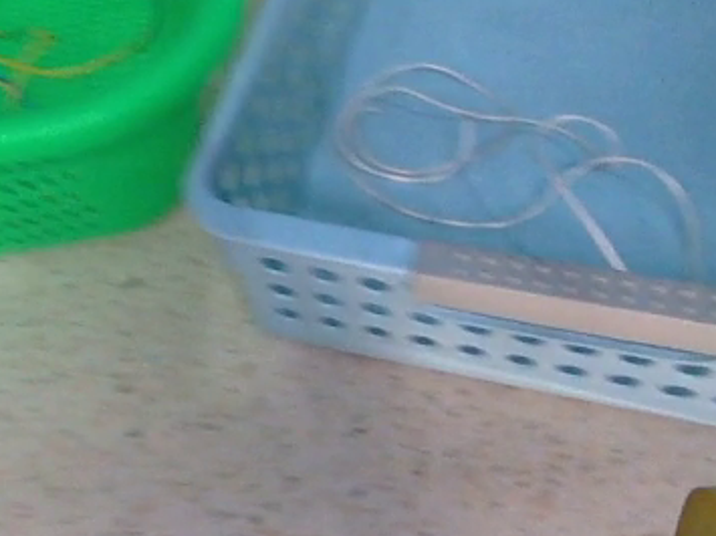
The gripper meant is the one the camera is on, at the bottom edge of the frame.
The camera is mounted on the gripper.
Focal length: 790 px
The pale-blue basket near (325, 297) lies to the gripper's right.
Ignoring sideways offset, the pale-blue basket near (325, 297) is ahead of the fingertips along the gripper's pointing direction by 139 mm.
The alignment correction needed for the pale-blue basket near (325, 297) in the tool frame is 16 mm right and 49 mm down.
